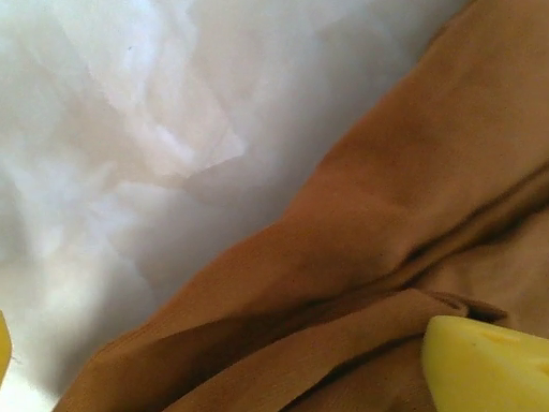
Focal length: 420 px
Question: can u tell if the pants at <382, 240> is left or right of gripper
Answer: Right

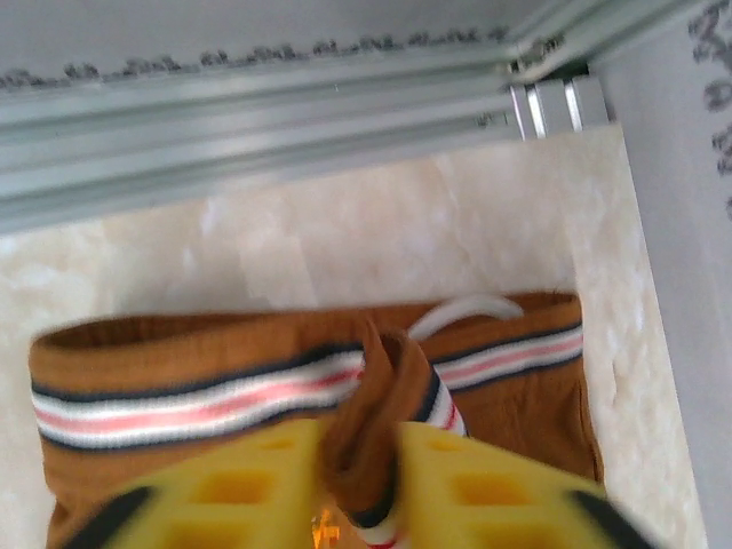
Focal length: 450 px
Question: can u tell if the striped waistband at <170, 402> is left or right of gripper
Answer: Left

